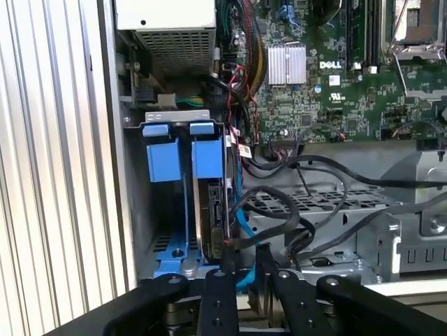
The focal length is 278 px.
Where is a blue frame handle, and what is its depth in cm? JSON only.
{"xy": [207, 156], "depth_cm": 19.4}
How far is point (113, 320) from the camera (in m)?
0.081
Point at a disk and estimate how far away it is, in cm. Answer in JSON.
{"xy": [213, 210], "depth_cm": 20.5}
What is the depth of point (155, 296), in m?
0.095
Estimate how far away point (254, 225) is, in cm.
25.0
